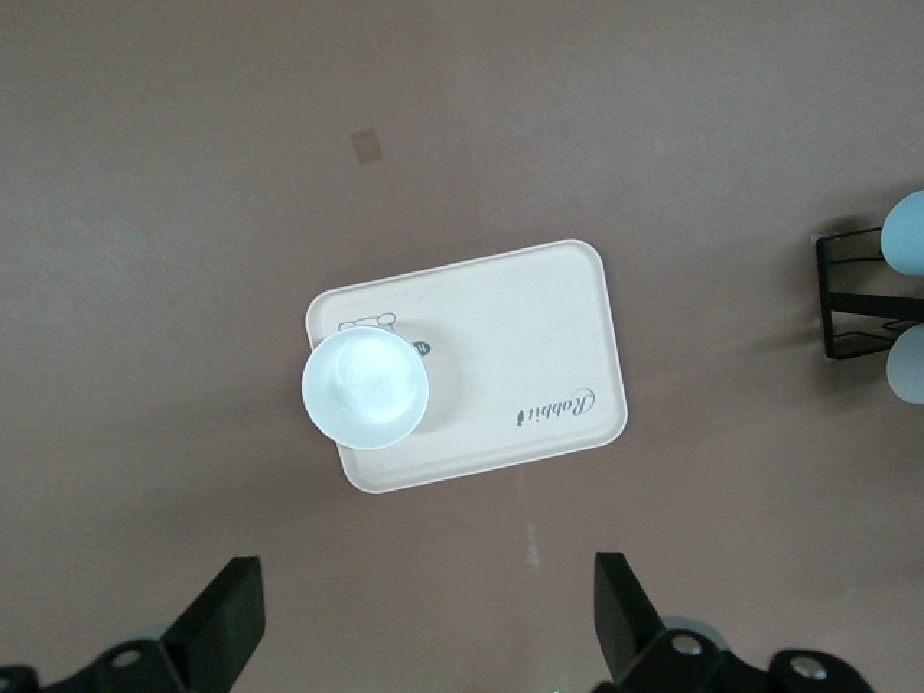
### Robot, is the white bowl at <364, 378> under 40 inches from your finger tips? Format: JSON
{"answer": true}

